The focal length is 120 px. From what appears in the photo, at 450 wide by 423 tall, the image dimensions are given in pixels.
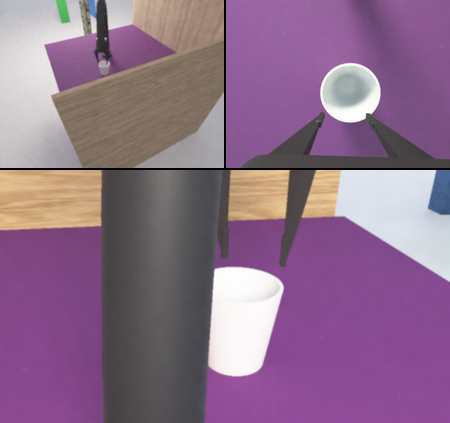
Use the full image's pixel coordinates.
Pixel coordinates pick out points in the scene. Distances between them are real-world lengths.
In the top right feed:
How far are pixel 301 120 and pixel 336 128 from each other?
0.263ft

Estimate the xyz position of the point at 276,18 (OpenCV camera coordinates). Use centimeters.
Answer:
(-12.7, -13.4, 24.1)

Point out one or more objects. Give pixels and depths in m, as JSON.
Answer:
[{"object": "cup", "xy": [350, 92], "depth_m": 0.246}]

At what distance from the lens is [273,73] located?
0.825 ft

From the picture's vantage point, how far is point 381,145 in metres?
0.259

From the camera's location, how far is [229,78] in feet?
0.839

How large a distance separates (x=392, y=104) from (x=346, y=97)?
0.334ft

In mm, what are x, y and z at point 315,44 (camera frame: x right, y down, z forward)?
(-48, -81, 243)

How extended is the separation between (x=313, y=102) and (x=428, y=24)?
0.926 feet

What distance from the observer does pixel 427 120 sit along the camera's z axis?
9.85 inches

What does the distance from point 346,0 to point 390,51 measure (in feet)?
0.442

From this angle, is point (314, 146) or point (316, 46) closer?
point (316, 46)

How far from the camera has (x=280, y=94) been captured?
0.255 m

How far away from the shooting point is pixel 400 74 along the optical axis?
9.56 inches

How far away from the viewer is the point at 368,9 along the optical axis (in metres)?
0.233

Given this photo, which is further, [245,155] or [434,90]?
[245,155]

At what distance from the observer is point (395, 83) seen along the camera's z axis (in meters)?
0.245
